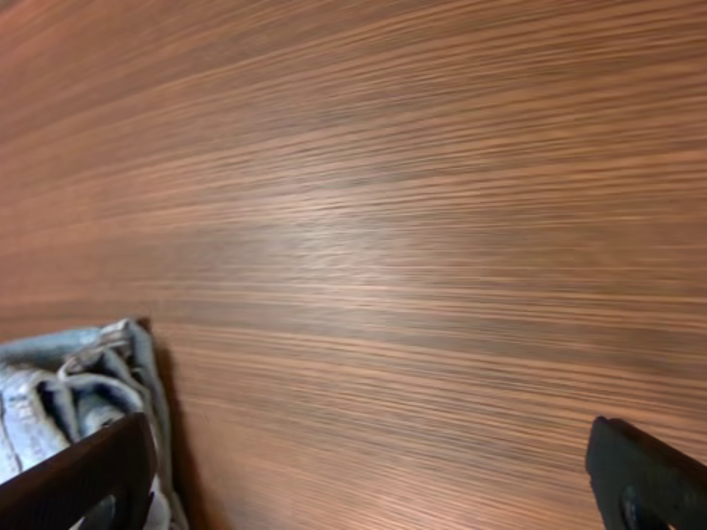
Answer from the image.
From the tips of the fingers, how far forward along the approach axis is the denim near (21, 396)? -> 13.0 centimeters.
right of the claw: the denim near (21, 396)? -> no
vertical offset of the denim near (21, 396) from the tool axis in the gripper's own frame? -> Down 10.1 centimeters.
